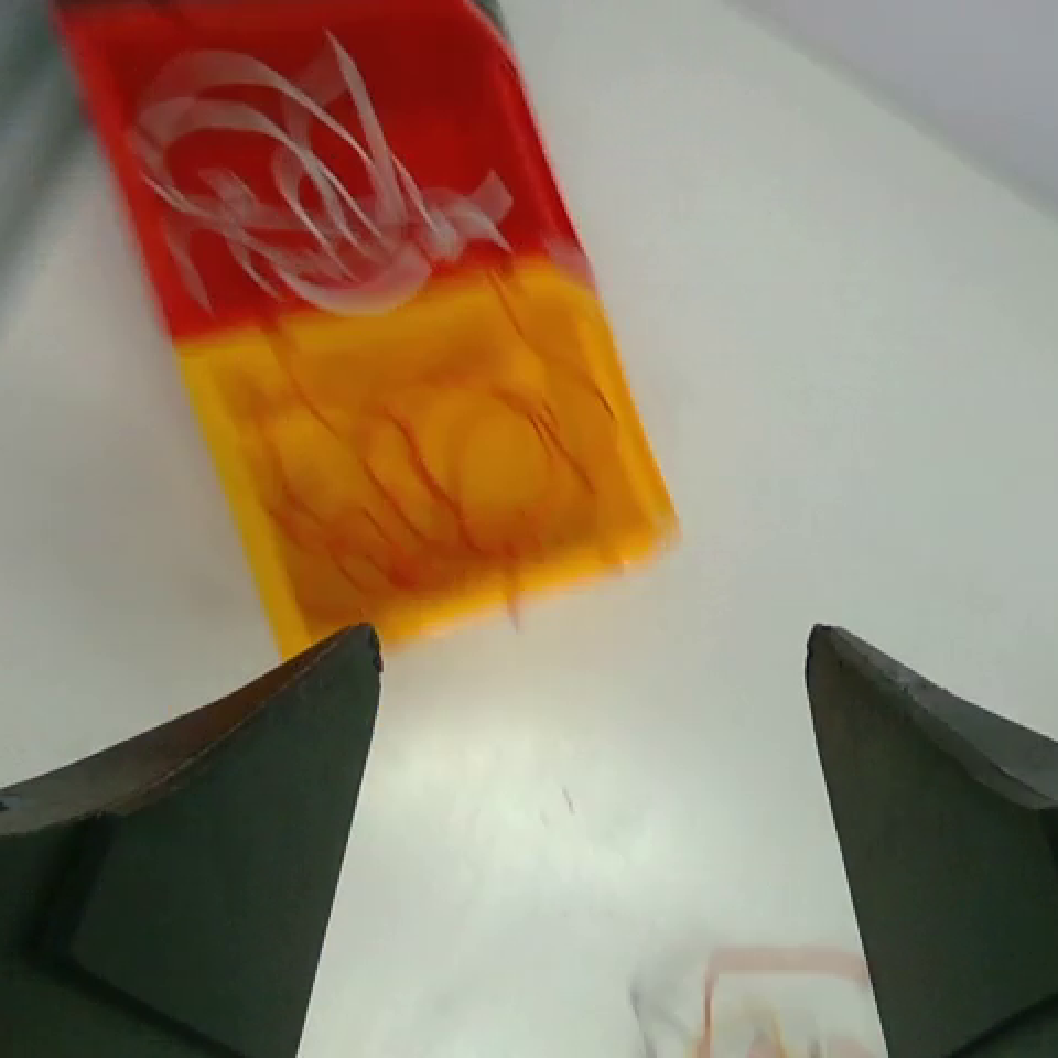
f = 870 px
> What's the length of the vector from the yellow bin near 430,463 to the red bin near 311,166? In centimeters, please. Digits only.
13.2
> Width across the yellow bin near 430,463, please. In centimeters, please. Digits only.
11.6
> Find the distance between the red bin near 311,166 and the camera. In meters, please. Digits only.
0.356
